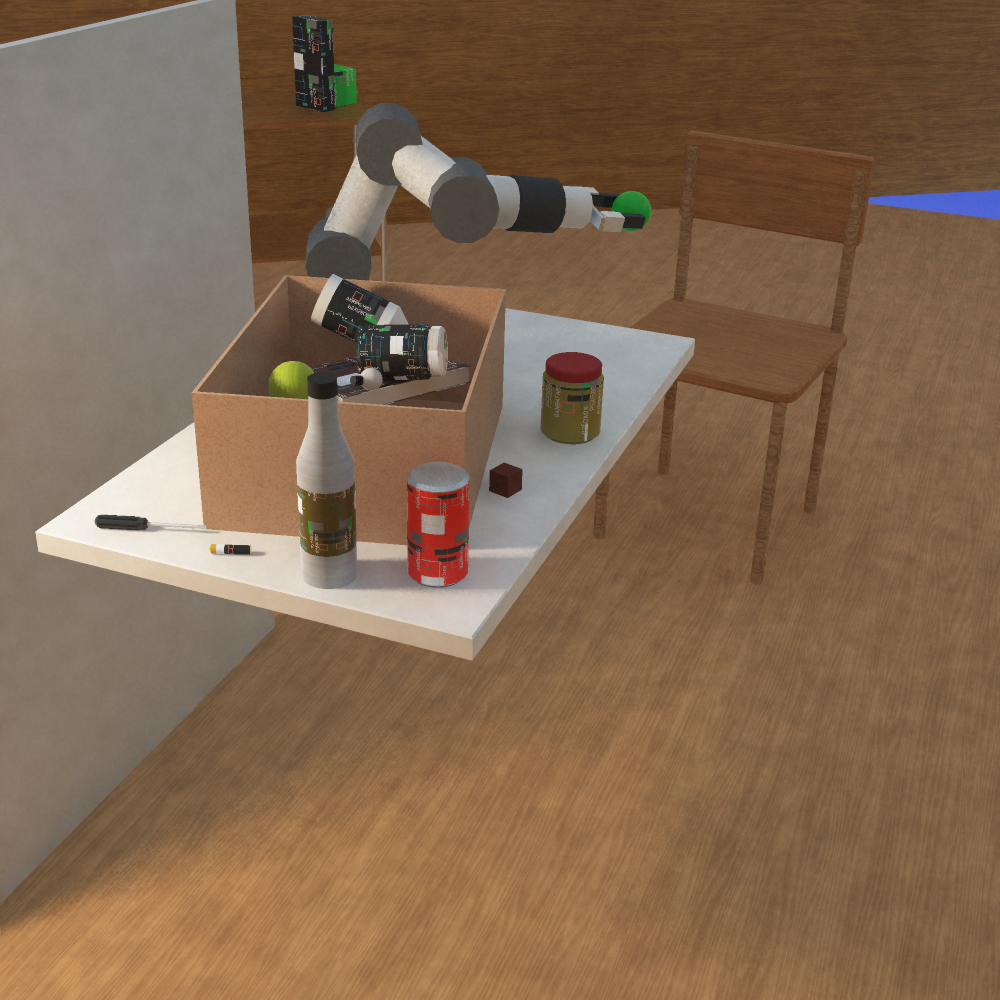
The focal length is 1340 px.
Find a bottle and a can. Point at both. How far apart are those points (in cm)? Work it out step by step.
Bottle: pixel (352, 309), depth: about 171.5 cm
Can: pixel (438, 524), depth: about 140.0 cm
Difference across the image: about 29.6 cm
Depth difference = 171.5 - 140.0 = 31.5 cm
Total distance = sqrt(difference across the image^2 + depth difference^2) = sqrt(29.6^2 + 31.5^2) = 43.2 cm
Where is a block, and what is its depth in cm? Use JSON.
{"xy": [505, 480], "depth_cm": 161.6}
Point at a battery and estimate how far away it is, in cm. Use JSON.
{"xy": [230, 549], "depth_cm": 148.5}
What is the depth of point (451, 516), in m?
1.400
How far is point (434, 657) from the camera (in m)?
2.653
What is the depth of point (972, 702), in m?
2.568
